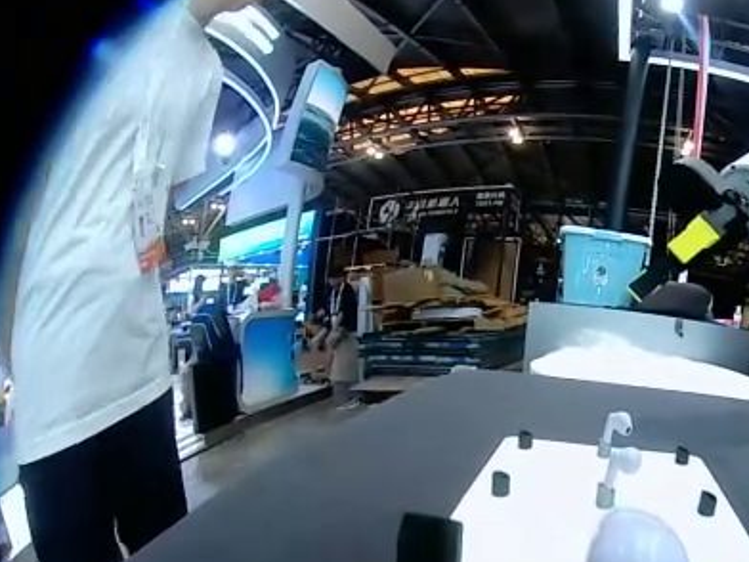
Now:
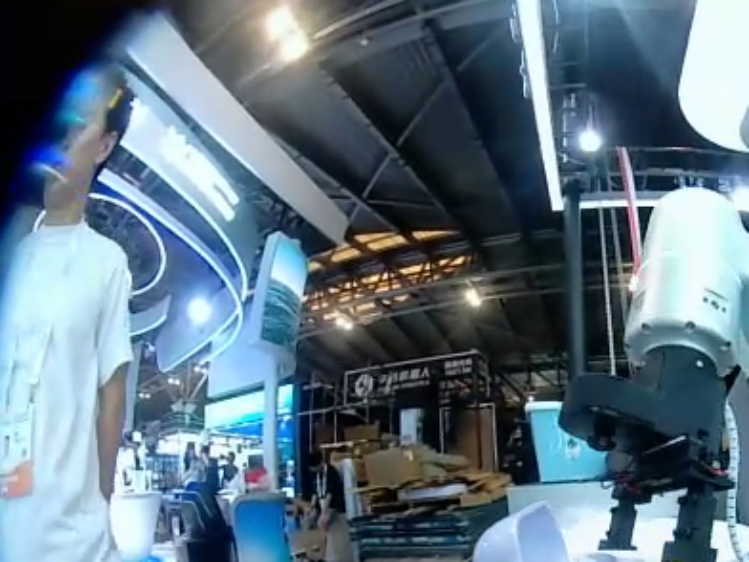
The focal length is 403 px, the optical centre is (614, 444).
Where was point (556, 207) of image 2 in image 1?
[623, 57]
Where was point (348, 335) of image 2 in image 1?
[378, 164]
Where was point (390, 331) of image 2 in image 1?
[423, 162]
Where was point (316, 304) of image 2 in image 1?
[347, 135]
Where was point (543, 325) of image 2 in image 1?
[585, 172]
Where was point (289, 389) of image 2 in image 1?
[311, 214]
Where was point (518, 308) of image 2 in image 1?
[562, 152]
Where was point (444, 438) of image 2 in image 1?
[464, 266]
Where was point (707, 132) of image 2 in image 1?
out of view
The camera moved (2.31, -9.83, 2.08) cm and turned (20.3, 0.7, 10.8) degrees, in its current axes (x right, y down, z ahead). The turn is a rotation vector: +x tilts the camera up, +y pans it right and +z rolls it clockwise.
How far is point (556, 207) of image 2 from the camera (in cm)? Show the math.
In image 1: (623, 57)
Lens distortion: too large to triangulate
Depth by eye ≈ 286.7 cm
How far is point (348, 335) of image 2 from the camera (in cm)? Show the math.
In image 1: (378, 164)
Lens distortion: too large to triangulate
Depth by eye ≈ 546.1 cm
